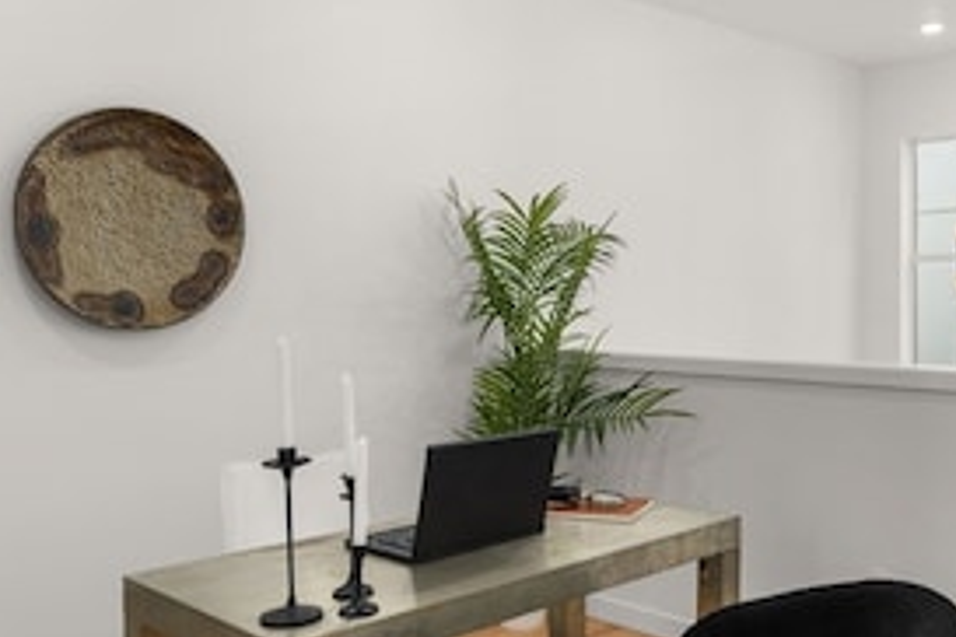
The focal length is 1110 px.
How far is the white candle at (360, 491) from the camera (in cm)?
204.4
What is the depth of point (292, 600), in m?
1.831
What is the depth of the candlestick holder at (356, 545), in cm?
190.1
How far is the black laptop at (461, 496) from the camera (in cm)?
223.4
